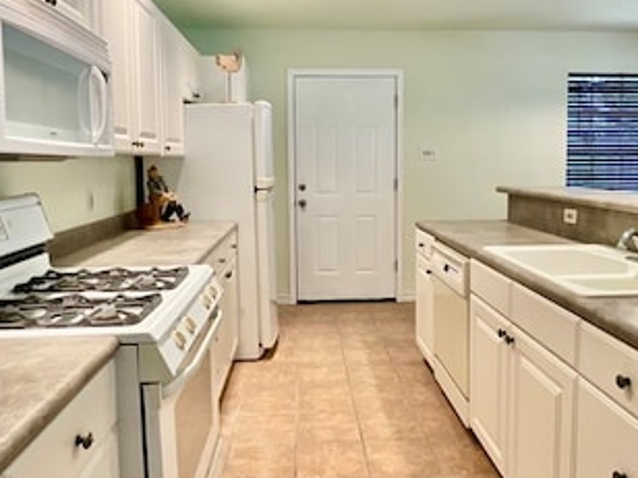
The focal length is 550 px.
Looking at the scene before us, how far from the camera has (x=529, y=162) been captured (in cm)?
494

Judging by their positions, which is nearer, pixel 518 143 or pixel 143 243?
pixel 143 243

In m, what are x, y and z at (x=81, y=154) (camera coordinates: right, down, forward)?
(-0.71, -0.26, 1.67)

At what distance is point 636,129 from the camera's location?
4.93m

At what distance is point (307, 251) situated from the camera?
4.93m

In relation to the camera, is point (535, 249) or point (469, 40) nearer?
point (535, 249)

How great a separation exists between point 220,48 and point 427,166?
2071mm

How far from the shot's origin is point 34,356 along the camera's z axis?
3.66ft

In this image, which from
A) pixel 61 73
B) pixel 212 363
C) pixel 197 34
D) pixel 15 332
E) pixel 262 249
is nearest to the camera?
pixel 15 332

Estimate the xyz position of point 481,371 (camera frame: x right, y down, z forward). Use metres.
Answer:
(0.66, 0.53, 2.26)

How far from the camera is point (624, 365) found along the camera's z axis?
1.26 m

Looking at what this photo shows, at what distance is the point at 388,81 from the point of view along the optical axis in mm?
4719

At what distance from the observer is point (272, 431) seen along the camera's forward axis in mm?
2668

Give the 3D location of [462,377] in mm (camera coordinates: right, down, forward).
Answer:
(665, 624, 2557)

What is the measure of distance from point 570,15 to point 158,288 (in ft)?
13.3

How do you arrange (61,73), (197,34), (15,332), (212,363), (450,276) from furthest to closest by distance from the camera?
(197,34) > (450,276) > (212,363) > (61,73) > (15,332)

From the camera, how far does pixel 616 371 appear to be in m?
1.30

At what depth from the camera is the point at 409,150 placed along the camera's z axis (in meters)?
4.84

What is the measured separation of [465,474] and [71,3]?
7.48ft

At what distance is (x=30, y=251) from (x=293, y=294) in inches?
126

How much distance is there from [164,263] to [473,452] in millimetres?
1535

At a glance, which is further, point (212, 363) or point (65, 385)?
point (212, 363)

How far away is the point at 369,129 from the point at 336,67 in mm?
608
